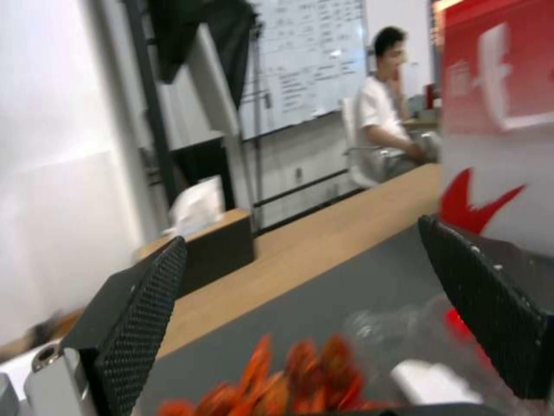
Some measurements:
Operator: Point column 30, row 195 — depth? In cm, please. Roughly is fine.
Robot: 45 centimetres
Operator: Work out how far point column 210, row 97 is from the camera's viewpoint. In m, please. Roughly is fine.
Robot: 1.11 metres
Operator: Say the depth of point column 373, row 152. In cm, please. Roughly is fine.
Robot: 197 centimetres
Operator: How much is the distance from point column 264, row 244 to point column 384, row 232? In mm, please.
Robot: 268 millimetres
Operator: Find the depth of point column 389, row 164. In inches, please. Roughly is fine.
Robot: 76 inches
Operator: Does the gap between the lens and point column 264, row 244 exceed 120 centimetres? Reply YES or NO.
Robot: NO
